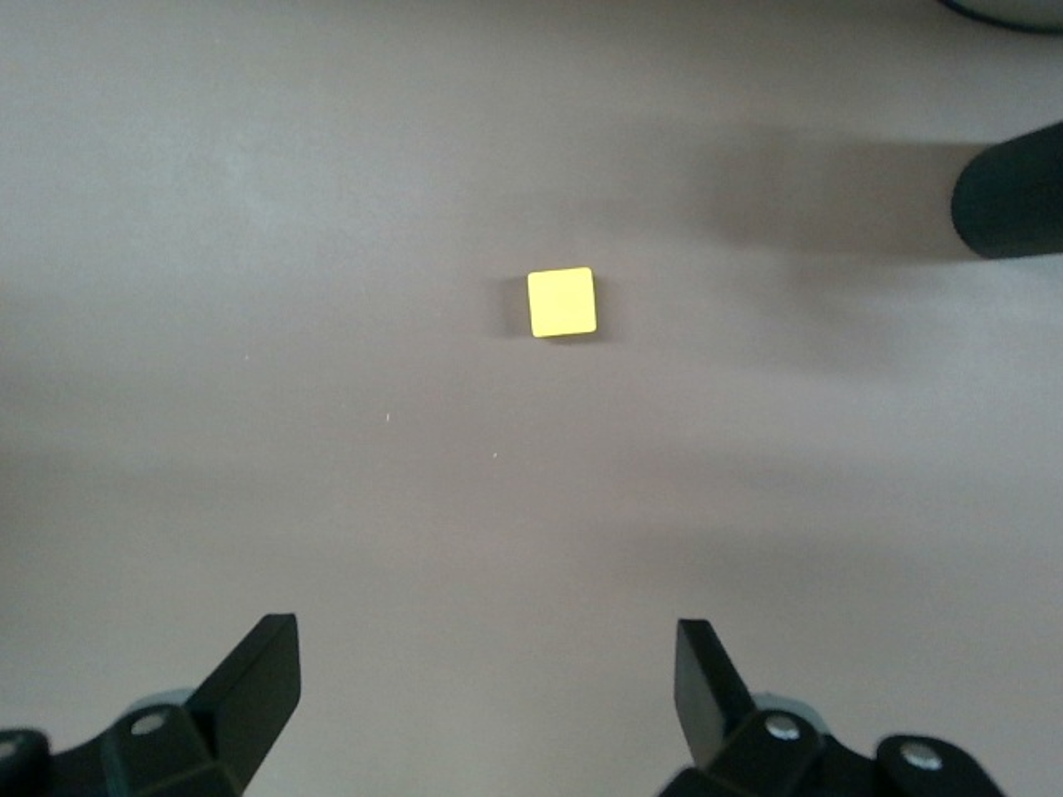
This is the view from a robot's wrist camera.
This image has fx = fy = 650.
**Question:** I'd like to know the distance between the black cylinder at (x=1009, y=190) and the small bright yellow cube at (x=558, y=294).
**Answer:** about 33.2 centimetres

**Question:** Looking at the small bright yellow cube, how wide is it?
**Answer:** about 4.8 centimetres

**Question:** What is the distance between the camera and the black cylinder at (x=1009, y=190)?
**Answer:** about 45.8 centimetres

**Question:** How far off is the small bright yellow cube from whoever took this picture?
**Answer:** about 49.3 centimetres

